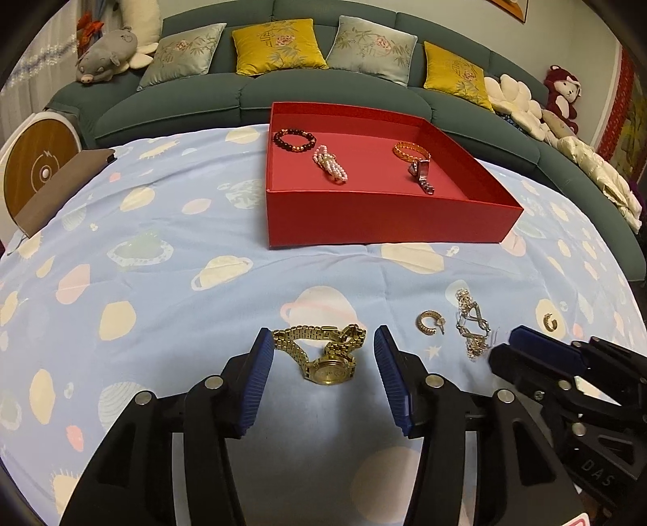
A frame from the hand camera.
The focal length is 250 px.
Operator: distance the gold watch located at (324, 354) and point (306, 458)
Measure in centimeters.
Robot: Somewhere around 5.9 cm.
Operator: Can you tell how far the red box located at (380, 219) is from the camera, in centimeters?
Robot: Maybe 17.3 cm.
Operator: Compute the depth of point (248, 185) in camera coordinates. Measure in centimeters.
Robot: About 23.0 cm.
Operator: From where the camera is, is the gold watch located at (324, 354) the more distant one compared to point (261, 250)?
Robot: No
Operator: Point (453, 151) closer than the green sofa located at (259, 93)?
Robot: Yes
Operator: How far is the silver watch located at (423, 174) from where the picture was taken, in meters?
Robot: Close to 0.262 m.
